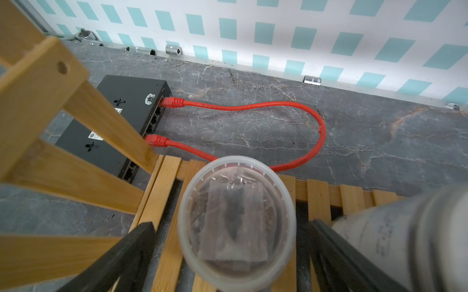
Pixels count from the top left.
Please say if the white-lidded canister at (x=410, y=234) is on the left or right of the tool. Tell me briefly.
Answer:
In this image, the white-lidded canister at (x=410, y=234) sits on the gripper's right.
